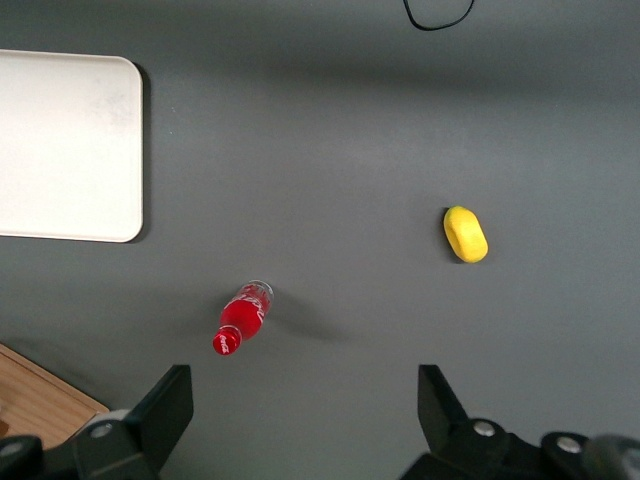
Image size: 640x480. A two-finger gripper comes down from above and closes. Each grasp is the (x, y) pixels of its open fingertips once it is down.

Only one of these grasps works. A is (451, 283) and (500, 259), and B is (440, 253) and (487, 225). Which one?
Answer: B

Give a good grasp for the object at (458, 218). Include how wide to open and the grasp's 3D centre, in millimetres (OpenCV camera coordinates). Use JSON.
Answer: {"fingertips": [[436, 245], [487, 223]], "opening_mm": 81, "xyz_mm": [201, -8, 563]}

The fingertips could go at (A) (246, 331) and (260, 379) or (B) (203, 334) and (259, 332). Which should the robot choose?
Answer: B

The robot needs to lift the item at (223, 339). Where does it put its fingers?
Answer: [[213, 322], [250, 344]]

